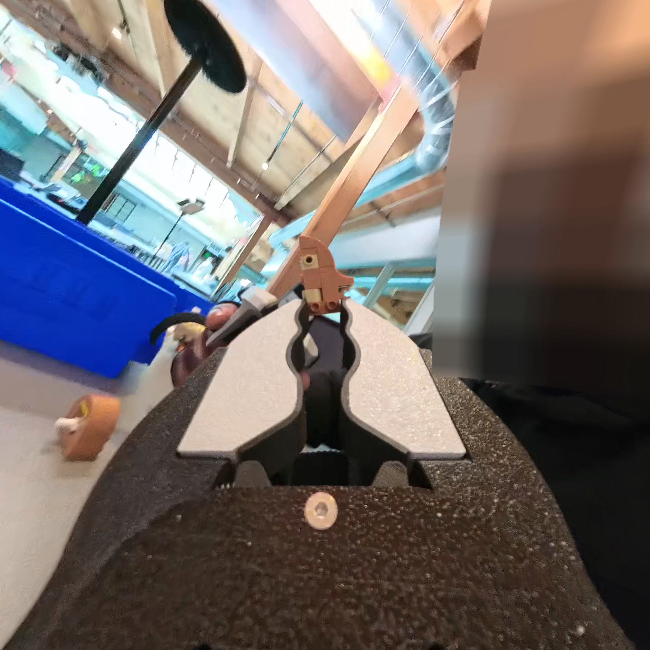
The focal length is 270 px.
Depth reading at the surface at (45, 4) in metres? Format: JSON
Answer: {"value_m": 4.03}
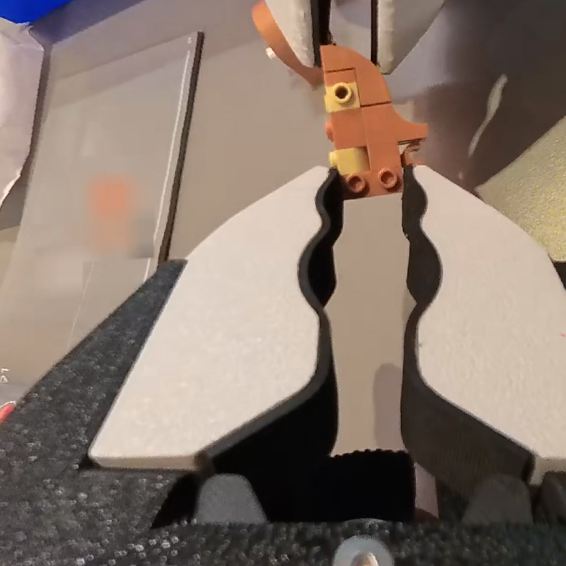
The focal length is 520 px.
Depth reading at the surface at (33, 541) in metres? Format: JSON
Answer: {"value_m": 0.06}
